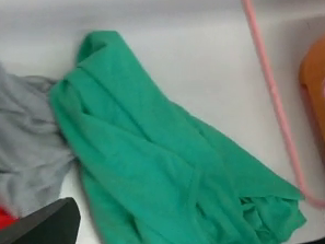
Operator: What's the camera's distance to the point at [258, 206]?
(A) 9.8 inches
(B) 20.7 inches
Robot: B
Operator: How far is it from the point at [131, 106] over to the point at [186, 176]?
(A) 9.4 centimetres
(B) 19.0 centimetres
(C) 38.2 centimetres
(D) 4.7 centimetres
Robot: A
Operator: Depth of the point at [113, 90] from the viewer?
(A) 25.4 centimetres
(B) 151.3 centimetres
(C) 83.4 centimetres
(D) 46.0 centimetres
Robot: D
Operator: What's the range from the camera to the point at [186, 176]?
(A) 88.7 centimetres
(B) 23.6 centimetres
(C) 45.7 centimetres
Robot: C
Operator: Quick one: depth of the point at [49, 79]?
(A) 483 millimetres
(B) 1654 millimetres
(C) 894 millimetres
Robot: A
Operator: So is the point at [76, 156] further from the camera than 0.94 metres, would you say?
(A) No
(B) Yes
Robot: A
